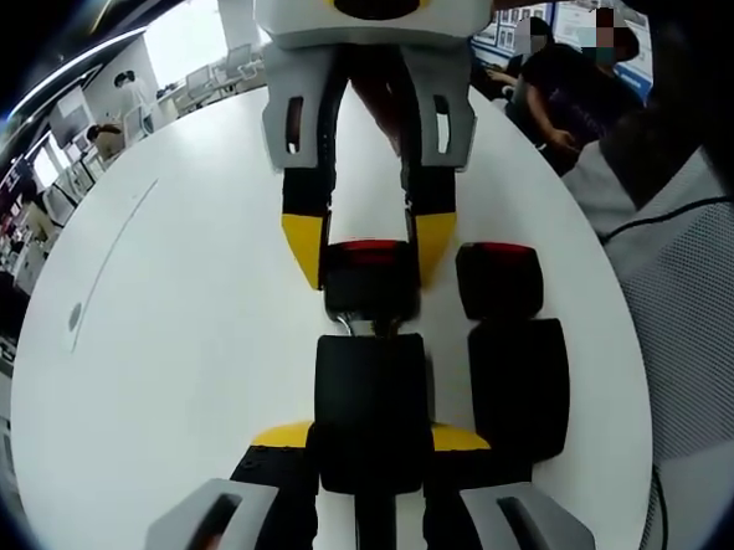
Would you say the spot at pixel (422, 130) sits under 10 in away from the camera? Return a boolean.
true

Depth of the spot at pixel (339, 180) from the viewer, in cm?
about 23.5 cm

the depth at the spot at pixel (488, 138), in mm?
about 287 mm

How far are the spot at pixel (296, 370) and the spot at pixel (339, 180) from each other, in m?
about 0.171 m

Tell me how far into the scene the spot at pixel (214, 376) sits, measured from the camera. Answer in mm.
about 139 mm

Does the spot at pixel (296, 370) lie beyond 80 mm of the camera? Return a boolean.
true

